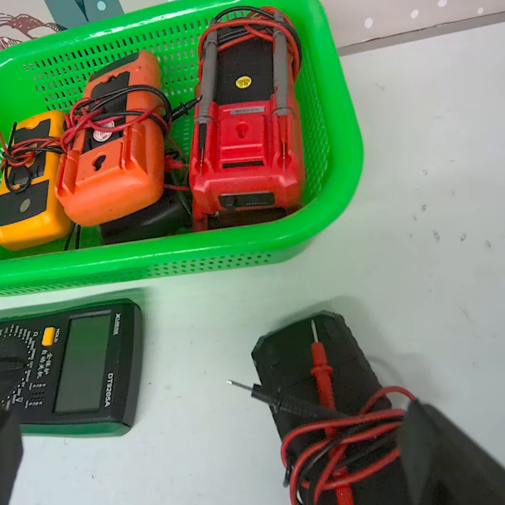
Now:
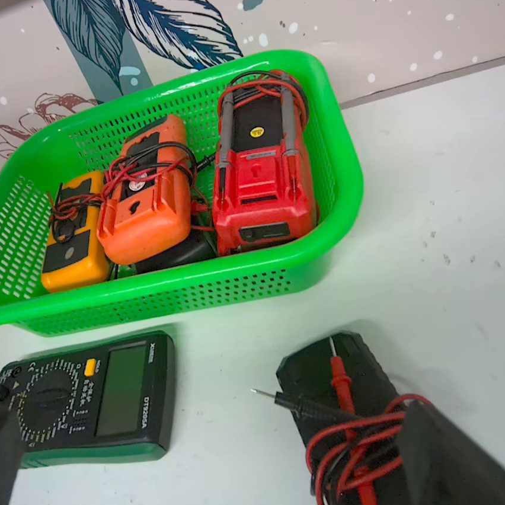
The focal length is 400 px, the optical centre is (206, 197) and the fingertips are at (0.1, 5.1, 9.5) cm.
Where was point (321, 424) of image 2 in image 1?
[300, 420]
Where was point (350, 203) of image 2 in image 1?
[347, 179]
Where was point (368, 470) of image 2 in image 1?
[348, 471]
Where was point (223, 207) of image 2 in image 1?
[202, 171]
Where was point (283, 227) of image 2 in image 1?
[268, 197]
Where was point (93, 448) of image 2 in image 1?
[52, 425]
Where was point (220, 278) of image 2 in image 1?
[196, 257]
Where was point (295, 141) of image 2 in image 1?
[287, 98]
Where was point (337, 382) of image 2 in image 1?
[318, 371]
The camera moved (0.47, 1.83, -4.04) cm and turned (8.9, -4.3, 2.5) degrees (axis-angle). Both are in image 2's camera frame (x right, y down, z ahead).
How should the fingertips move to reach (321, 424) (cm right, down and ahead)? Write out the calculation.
Same point in image 1: (300, 420)
Lens distortion: small
Without the rotation = (300, 420) rotated by (-8.9, 4.3, -2.5) degrees = (357, 511)
Shift in y = 511 - 424 = 87 px
Pixels from centre = 511 - 197 = 314 px
Depth = (focal length * move down - pixels from centre * move ahead) / shift = (400 * 1.83 - 314 * (-4.04)) / 87 = (732 - (-1268.56)) / 87 = 2000.56 / 87 = 23.0 cm
Right of the camera ~ 6.6 cm
Down from the camera ~ 12.2 cm
From the fingertips = (right, down, depth) - fingertips = (6.6, 12.2, 23.0) - (0.1, 5.1, 9.5) = (6.5, 7.1, 13.5) cm
Between the fingers? no
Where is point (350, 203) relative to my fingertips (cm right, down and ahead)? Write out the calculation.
Same point in image 1: (347, 179)
Lens distortion: small
Without the rotation = (347, 179) rotated by (-8.9, 4.3, -2.5) degrees = (383, 235)
Shift in x = 383 - 350 = 33 px
Pixels from centre = 383 - 206 = 177 px
Depth = (focal length * move right - pixels from centre * move ahead) / shift = (400 * 0.47 - 177 * (-4.04)) / 33 = (188 - (-715.08)) / 33 = 903.08 / 33 = 27.4 cm
Right of the camera = (x - centre x) * depth / focal length = (350 - 206) * 27.4 / 400 = 9.9 cm
Down from the camera = (y - centre y) * depth / focal length = (203 - 197) * 27.4 / 400 = 0.4 cm
From the fingertips = (right, down, depth) - fingertips = (9.9, 0.4, 27.4) - (0.1, 5.1, 9.5) = (9.8, -4.7, 17.9) cm
Between the fingers? no
